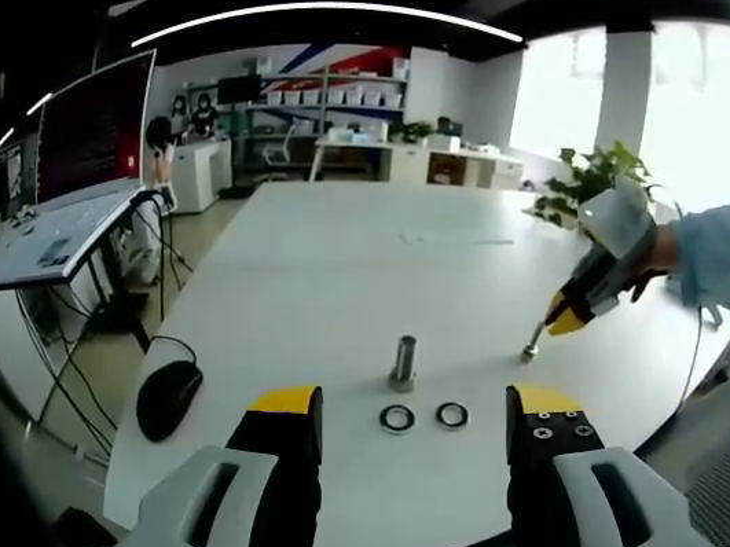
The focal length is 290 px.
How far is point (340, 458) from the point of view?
23.2 centimetres

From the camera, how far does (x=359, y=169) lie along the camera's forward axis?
4.695 m

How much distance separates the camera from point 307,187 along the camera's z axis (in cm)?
105.6

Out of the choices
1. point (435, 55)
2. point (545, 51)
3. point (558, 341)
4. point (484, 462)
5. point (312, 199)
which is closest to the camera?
point (484, 462)

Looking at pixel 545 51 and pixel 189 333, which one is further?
pixel 545 51

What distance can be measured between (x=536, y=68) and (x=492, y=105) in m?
1.275

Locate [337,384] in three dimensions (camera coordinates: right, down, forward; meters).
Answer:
(-0.034, 0.125, 0.313)

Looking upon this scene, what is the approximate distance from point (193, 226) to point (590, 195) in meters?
3.355

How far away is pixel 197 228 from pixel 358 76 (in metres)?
3.888

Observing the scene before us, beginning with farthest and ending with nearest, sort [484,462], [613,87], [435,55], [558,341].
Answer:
[435,55] → [613,87] → [558,341] → [484,462]

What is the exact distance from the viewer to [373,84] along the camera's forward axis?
455.9 cm

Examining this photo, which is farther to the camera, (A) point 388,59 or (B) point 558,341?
(A) point 388,59

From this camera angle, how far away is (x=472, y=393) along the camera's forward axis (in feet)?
0.973

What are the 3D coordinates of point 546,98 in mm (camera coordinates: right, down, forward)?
(2375, -2394, 2830)

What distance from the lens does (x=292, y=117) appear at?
15.677 feet

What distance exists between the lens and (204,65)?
400.8 cm

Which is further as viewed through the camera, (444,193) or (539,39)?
(539,39)

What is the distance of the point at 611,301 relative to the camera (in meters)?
0.229

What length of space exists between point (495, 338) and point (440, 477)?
22.4cm

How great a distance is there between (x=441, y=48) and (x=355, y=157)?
2868 mm

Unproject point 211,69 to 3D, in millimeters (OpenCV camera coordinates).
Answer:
(-3267, -3885, 4089)

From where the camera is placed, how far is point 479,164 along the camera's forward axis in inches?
128.04

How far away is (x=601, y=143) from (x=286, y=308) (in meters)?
3.280
